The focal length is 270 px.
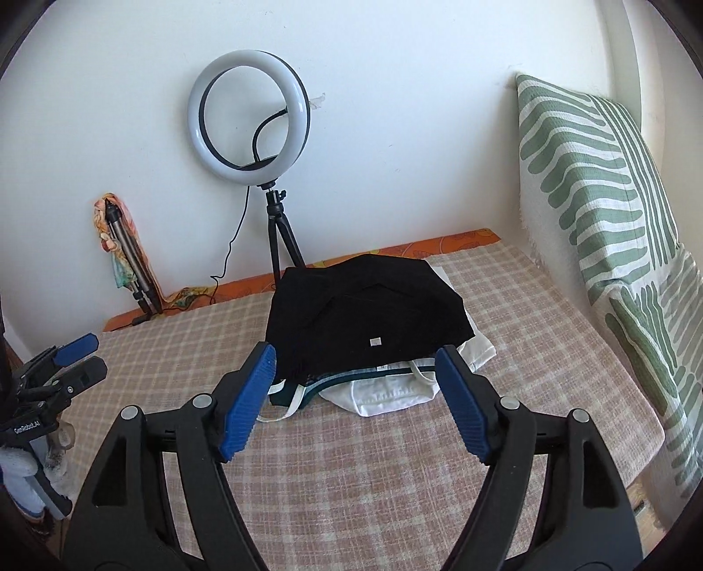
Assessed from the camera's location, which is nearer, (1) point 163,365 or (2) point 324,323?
(2) point 324,323

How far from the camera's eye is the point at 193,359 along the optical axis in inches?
16.78

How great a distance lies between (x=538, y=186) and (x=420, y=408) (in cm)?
50.7

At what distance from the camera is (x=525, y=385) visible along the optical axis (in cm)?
28.7

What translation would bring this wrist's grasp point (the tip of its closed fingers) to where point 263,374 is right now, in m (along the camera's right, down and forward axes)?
(-0.034, 0.000, -0.034)

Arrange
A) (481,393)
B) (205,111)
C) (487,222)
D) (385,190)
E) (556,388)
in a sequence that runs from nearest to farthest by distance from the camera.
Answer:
1. (481,393)
2. (556,388)
3. (205,111)
4. (385,190)
5. (487,222)

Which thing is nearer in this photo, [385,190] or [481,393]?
[481,393]

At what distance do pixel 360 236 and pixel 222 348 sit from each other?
379 millimetres

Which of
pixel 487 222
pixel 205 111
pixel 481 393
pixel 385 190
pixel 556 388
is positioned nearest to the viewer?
pixel 481 393

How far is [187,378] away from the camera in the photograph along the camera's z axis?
1.282 ft

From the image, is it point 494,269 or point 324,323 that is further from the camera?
point 494,269

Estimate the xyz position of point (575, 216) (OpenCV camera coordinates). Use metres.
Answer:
(0.449, -0.123, 0.395)

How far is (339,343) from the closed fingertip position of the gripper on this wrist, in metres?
0.206

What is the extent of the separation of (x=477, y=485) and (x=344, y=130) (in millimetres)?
595

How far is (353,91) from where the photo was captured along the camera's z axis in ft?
1.407

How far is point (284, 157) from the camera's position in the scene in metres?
0.396

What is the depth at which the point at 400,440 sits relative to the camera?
272mm

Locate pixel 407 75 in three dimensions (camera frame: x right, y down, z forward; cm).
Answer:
(10.9, -39.8, 41.7)

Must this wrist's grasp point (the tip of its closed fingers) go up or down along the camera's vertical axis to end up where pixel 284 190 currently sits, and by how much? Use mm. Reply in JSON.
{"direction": "up", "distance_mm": 200}

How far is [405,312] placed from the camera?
337 mm

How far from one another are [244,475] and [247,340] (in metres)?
0.246

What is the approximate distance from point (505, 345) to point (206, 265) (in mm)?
640

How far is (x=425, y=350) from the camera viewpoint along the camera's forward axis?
0.302 m

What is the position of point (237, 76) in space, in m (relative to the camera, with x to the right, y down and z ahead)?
(-0.213, -0.375, 0.370)

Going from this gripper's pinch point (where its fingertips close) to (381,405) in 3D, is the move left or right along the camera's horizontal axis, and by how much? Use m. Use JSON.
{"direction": "right", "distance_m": 0.035}

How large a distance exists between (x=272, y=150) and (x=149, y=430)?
512 mm

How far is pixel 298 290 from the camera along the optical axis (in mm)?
395
